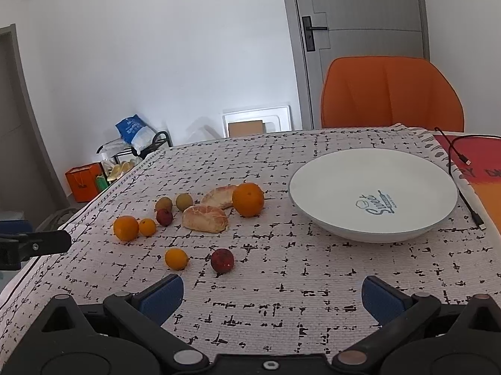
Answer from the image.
> With a dark bar growing down from the image's top, would the small orange at pixel (247, 197) stay uncovered longer than the small dark red fruit at pixel (222, 259)?
No.
> If the items were listed from top to bottom as they appear in the image, would the small orange at pixel (247, 197) come after the small dark red fruit at pixel (222, 259)?
No.
